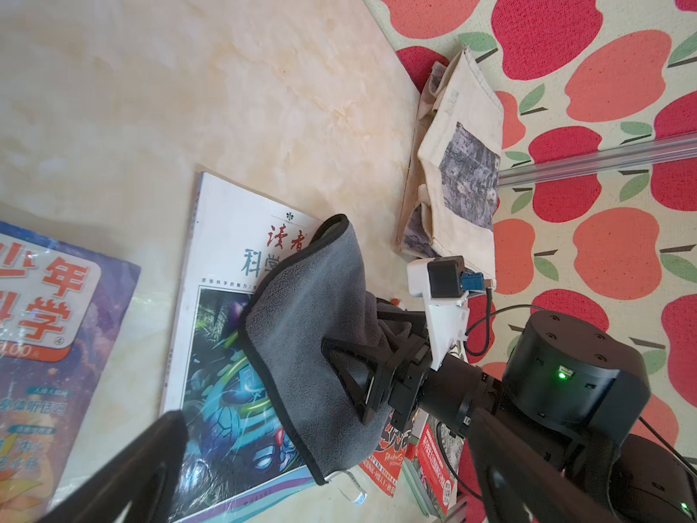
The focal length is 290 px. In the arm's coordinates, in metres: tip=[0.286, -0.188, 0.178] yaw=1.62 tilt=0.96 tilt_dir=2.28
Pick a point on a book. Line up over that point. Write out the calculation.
Book: at (23, 300)
Spot straight below the gripper: (150, 344)
Gap right in the picture ≈ -0.063 m
Gap up in the picture ≈ 0.032 m
Picture right, in the arm's axes = (cos(yaw), sin(yaw)) = (cos(1.62), sin(1.62)) = (-0.049, 0.999)
Picture up, in the arm's axes = (-sin(yaw), cos(yaw)) = (-0.999, -0.049)
Move = gap right · picture right + gap up · picture up = -0.063 · (-0.049, 0.999) + 0.032 · (-0.999, -0.049) = (-0.029, -0.065) m
Target = tip + move = (0.286, -0.188) + (-0.029, -0.065) = (0.257, -0.253) m
Distance to move = √((-0.029)² + (-0.065)²) = 0.071 m
Lined up already (within 0.02 m)? 0.071 ≥ 0.02, so no
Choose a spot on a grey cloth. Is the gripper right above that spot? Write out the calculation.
Grey cloth: at (313, 300)
Spot straight below the gripper: (150, 344)
Gap right in the picture ≈ 0.128 m
Gap up in the picture ≈ 0.022 m
Picture right, in the arm's axes = (cos(yaw), sin(yaw)) = (cos(1.62), sin(1.62)) = (-0.049, 0.999)
Picture up, in the arm's axes = (-sin(yaw), cos(yaw)) = (-0.999, -0.049)
Move = gap right · picture right + gap up · picture up = 0.128 · (-0.049, 0.999) + 0.022 · (-0.999, -0.049) = (-0.028, 0.127) m
Target = tip + move = (0.286, -0.188) + (-0.028, 0.127) = (0.258, -0.061) m
Distance to move = √((-0.028)² + 0.127²) = 0.130 m
Lined up (within 0.02 m)? 0.130 ≥ 0.02, so no
